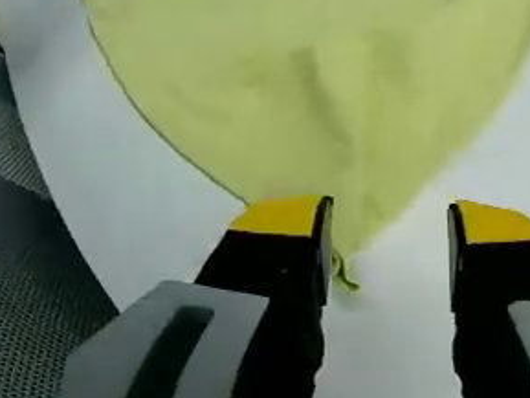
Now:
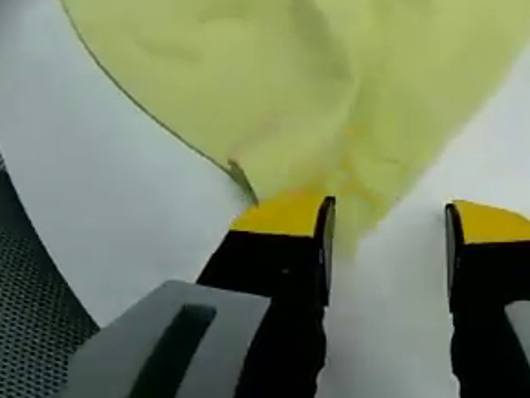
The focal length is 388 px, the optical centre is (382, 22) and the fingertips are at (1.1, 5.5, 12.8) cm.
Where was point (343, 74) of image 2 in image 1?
[346, 144]
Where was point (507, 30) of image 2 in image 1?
[473, 114]
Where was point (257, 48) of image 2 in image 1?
[276, 117]
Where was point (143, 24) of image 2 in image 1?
[183, 87]
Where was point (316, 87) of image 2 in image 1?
[324, 153]
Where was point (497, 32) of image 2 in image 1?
[466, 115]
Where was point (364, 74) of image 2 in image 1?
[361, 147]
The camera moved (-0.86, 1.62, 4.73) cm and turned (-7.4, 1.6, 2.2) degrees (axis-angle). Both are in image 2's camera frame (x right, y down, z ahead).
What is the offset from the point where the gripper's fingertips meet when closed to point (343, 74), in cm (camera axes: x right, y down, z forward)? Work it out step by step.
In image 1: (346, 144)
Lens distortion: too large to triangulate
Depth: about 15.2 cm
Right of the camera = (x - centre x) * depth / focal length = (343 - 382) * 15.2 / 388 = -1.5 cm
Down from the camera = (y - centre y) * depth / focal length = (74 - 22) * 15.2 / 388 = 2.0 cm
From the fingertips = (right, down, depth) - fingertips = (-1.5, 2.0, 15.2) - (1.1, 5.5, 12.8) = (-2.6, -3.5, 2.4) cm
Is that point where the fingertips would close? no
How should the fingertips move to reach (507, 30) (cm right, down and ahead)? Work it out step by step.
In image 1: (473, 114)
Lens distortion: small
With the camera's turn undone = (473, 114) rotated by (7.4, -1.6, -2.2) degrees = (462, 59)
Disparity in x = 462 - 507 = -45 px
Pixels from centre = 462 - 382 = 80 px
Depth = (focal length * move right - pixels from centre * move ahead) / disparity = (388 * (-0.86) - 80 * 4.73) / (-45) = (-333.68 - 378.4) / (-45) = -712.08 / (-45) = 15.8 cm
Right of the camera = (x - centre x) * depth / focal length = (507 - 382) * 15.8 / 388 = 5.1 cm
Down from the camera = (y - centre y) * depth / focal length = (30 - 22) * 15.8 / 388 = 0.3 cm
From the fingertips = (right, down, depth) - fingertips = (5.1, 0.3, 15.8) - (1.1, 5.5, 12.8) = (4.0, -5.2, 3.0) cm
Is that point where the fingertips would close? no
